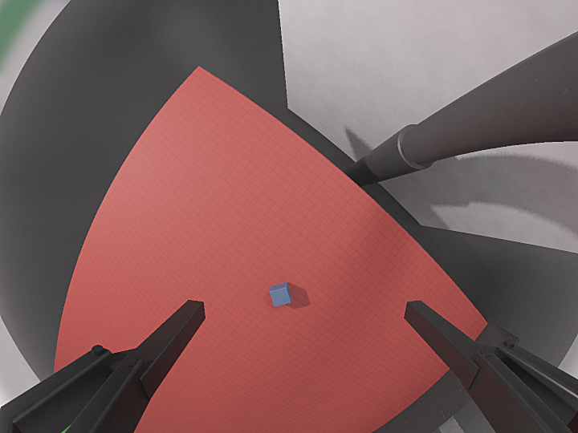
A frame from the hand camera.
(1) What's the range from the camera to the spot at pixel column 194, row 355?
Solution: 42.9 cm.
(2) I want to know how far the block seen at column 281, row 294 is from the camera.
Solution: 38.4 cm.
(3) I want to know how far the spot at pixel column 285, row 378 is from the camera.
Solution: 42.5 cm.
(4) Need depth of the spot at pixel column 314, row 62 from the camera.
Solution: 59.4 cm.
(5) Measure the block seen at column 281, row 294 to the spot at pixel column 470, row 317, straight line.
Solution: 46.8 cm.
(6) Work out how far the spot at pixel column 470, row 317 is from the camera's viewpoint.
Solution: 40.7 cm.
